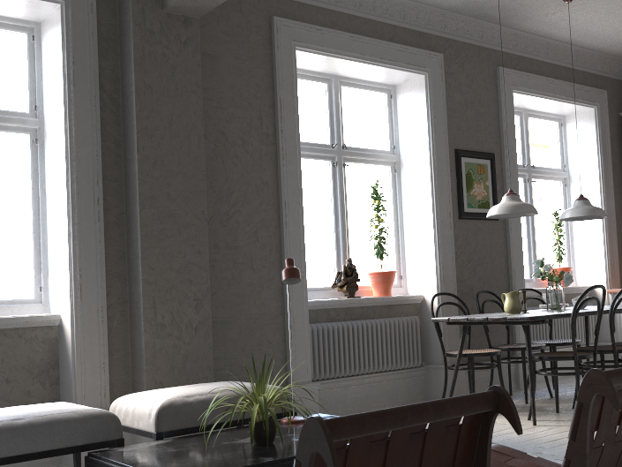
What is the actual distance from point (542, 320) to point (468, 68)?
2746 millimetres

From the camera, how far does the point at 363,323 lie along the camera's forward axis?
20.2 ft

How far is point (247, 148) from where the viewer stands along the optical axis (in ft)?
18.1

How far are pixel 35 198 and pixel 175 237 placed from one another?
3.05ft

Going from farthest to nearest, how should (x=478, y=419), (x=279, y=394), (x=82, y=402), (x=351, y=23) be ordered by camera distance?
(x=351, y=23) → (x=82, y=402) → (x=279, y=394) → (x=478, y=419)

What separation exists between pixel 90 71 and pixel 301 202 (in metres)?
1.72

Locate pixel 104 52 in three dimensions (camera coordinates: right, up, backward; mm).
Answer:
(-1283, 1124, -4952)

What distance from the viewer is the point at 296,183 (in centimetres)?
571

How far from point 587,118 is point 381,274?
3363mm

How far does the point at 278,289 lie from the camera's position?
5559 mm

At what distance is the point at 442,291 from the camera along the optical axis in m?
6.51

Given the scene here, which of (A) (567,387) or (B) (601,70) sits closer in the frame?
(A) (567,387)

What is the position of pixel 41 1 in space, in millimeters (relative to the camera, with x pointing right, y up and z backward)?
(-1598, 1378, -4756)

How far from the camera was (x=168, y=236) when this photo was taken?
16.0 ft

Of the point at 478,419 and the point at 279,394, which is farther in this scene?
the point at 279,394

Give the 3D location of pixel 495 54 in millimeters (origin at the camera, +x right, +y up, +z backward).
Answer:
(1716, 1665, -7257)

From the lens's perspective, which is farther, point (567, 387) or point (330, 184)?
point (567, 387)

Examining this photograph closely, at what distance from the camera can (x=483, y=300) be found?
270 inches

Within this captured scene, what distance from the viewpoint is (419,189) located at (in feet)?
21.9

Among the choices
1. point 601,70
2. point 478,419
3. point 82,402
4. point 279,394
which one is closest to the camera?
point 478,419

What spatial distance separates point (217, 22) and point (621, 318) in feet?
16.6

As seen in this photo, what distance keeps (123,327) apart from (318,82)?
8.94 feet

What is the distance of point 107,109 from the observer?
493 cm
